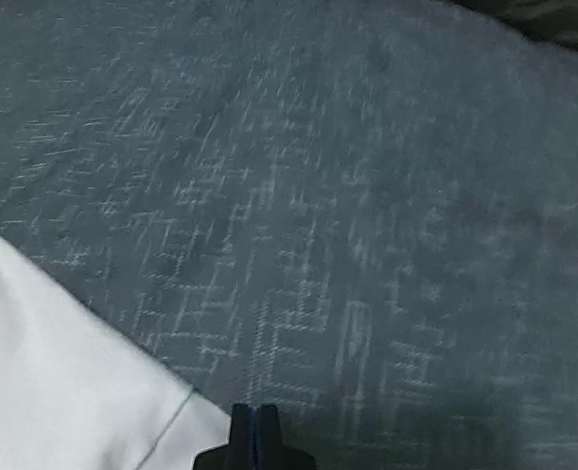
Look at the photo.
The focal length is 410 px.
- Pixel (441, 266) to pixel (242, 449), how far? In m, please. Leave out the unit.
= 0.108
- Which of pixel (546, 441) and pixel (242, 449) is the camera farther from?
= pixel (546, 441)
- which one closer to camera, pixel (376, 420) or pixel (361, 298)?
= pixel (376, 420)
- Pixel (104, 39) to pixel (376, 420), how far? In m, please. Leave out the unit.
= 0.330
